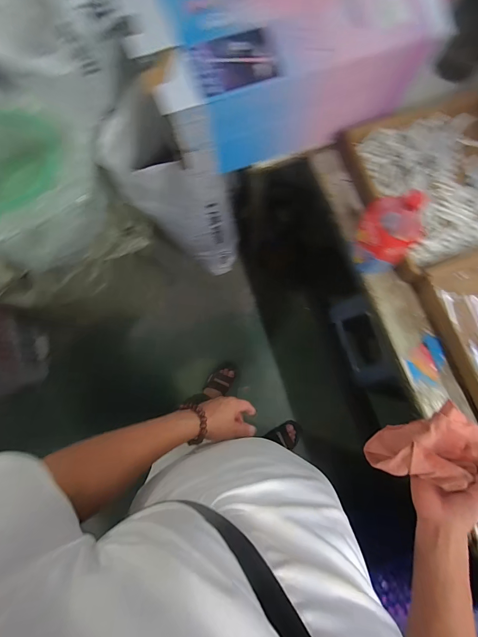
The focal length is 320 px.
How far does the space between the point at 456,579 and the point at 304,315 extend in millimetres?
1011

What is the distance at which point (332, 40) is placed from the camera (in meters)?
0.52

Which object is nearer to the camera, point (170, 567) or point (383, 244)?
point (170, 567)

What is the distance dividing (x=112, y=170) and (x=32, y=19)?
1.188ft

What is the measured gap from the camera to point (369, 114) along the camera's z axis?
2.185 feet

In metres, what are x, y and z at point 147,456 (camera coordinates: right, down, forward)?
(-0.110, 0.169, 0.424)

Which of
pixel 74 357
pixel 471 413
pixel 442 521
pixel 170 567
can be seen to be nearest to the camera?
pixel 170 567

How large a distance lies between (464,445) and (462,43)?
83.7 cm

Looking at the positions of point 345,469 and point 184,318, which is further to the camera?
point 184,318

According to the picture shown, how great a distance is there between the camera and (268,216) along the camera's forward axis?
1.02m

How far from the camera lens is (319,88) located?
1.905 feet

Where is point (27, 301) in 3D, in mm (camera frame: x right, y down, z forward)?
(-592, -54, 971)

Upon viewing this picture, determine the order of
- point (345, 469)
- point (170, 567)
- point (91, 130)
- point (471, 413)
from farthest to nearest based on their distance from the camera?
point (345, 469)
point (91, 130)
point (471, 413)
point (170, 567)

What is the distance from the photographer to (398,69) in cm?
55.8

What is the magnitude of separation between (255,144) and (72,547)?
68.9 cm

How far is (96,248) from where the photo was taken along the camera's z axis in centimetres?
100.0

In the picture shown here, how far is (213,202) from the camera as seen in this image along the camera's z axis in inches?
39.29

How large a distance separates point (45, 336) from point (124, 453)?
1202 millimetres

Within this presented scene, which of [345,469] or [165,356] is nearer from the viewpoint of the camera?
[345,469]

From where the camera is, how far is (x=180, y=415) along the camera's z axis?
48.1 centimetres

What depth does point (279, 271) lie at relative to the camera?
134.6 centimetres

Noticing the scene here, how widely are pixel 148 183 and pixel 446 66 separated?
78.4 cm

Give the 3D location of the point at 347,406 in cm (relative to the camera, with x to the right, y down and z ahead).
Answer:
(42.2, 33.2, 123.6)
